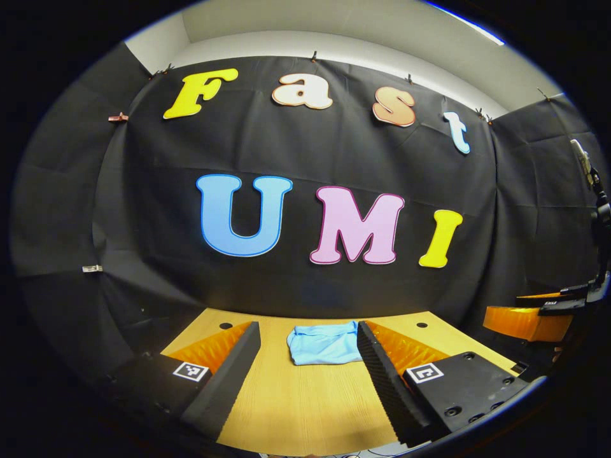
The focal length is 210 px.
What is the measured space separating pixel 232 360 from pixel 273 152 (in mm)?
707

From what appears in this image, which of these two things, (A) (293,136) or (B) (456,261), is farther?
(B) (456,261)

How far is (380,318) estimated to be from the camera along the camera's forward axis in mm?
810

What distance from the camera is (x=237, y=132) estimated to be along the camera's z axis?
0.65 metres

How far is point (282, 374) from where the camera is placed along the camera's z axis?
0.43 metres

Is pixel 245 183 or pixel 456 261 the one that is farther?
pixel 456 261

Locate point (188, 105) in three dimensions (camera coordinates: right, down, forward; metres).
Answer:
(-0.499, -0.587, 0.603)

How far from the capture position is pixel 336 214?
711 mm

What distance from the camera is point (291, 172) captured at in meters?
0.69

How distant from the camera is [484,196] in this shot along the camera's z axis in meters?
0.75

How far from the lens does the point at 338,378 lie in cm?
42.2

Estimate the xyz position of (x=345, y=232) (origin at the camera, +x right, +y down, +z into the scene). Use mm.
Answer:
(143, 14, 722)

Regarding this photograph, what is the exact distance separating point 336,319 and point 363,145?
816mm

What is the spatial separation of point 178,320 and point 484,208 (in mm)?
1586

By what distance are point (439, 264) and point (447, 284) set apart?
0.16m

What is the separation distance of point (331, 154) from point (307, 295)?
0.61 meters

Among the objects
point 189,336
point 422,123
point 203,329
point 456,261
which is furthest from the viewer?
point 456,261

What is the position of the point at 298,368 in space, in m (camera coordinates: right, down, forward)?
(-0.027, 0.461, 0.470)

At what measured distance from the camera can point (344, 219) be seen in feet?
2.35

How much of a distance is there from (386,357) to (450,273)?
3.231 feet

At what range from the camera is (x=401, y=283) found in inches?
31.04

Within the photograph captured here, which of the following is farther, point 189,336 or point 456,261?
point 456,261

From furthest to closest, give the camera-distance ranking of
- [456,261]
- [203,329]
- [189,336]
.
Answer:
[456,261] > [203,329] > [189,336]
